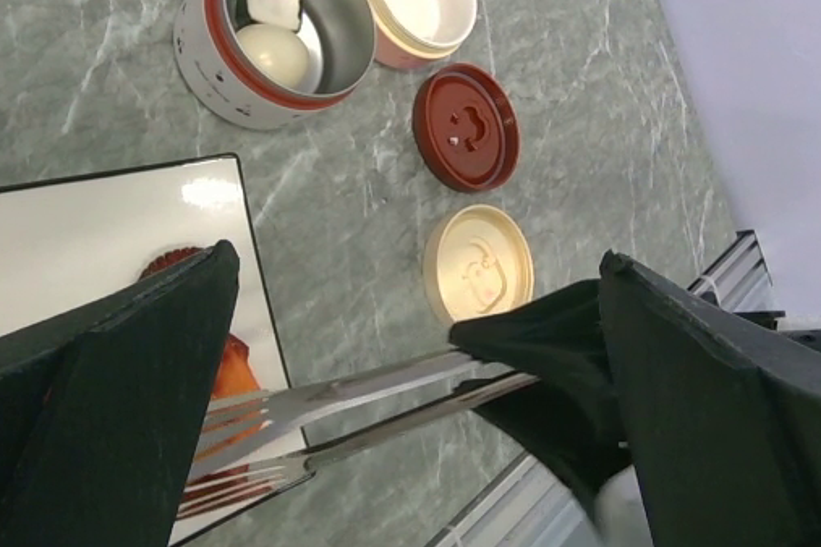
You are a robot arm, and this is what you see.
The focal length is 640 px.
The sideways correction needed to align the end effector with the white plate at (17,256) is 22 centimetres left.
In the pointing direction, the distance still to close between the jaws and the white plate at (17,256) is 10 centimetres.
